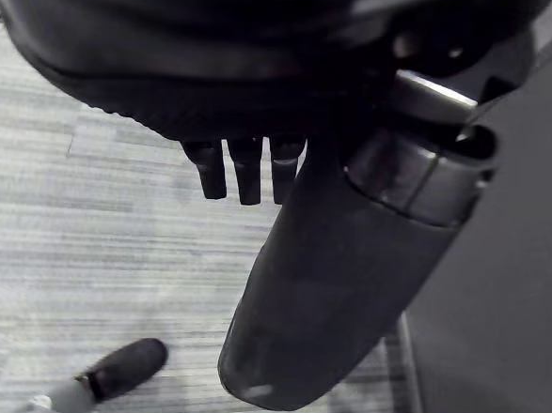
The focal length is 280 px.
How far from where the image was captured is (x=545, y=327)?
237mm

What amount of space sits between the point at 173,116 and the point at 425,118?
0.06 m

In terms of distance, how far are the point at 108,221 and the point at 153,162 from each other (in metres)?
0.17

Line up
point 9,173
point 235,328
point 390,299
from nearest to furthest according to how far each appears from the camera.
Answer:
1. point 390,299
2. point 235,328
3. point 9,173

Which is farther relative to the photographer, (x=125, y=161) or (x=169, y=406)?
(x=125, y=161)

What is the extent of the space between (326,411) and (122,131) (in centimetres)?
77.3

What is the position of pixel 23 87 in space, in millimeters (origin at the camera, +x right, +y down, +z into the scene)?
(-574, -270, 653)

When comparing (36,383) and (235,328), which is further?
(36,383)

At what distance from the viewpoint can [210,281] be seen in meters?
0.61

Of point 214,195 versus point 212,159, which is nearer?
point 212,159

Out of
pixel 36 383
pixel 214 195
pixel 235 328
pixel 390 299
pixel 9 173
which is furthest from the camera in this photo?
pixel 9 173

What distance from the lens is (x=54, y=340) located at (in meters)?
0.49

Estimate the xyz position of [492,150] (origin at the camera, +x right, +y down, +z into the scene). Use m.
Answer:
(0.056, -0.014, 0.074)

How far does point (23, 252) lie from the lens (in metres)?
0.53

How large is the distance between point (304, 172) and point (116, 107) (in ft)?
0.15

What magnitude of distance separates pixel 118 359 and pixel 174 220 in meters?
0.28

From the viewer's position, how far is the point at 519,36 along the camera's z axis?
43 mm

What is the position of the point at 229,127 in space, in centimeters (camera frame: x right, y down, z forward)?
(-1.2, -2.1, 7.5)

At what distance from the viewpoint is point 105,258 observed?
0.56 meters

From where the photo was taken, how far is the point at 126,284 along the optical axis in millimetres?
556

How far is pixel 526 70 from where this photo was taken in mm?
55

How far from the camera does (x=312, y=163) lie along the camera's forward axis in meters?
0.07
